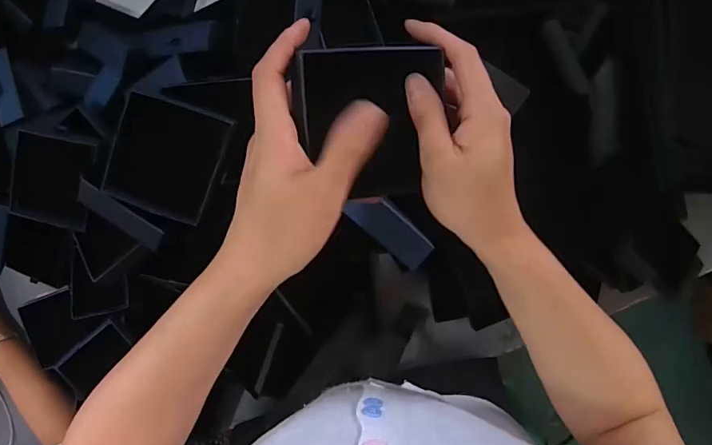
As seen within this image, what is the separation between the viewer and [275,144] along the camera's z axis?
25.5 cm

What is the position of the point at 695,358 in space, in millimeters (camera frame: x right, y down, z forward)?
(1256, 458, 1449)

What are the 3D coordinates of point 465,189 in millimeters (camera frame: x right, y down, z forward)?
(63, -20, 281)

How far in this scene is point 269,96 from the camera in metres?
0.257

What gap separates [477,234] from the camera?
295 mm

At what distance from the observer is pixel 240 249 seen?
0.838ft

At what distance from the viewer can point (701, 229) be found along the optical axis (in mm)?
604

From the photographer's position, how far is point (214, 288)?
0.847 feet

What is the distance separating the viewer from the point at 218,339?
0.275 metres

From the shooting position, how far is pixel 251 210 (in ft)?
0.839

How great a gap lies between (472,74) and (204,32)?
27.2 centimetres

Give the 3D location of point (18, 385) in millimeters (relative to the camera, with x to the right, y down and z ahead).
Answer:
(-429, 202, 500)

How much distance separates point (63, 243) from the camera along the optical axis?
53.0cm
